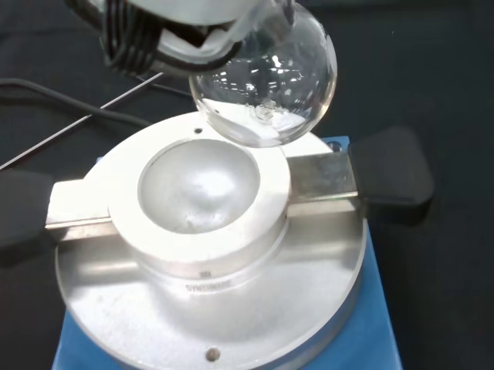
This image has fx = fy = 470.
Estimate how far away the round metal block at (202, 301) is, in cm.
19.6
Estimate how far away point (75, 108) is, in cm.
40.9
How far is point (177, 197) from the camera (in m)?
0.213
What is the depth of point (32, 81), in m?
0.434
